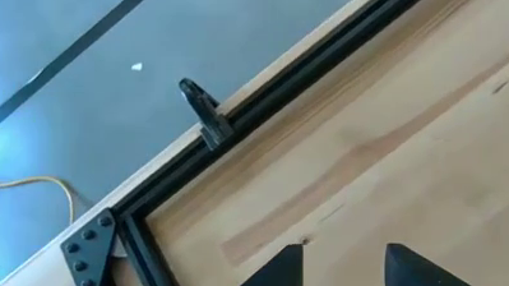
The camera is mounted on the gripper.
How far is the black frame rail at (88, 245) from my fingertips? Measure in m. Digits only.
0.342

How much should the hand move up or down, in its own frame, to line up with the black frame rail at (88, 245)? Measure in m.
down: 0.118

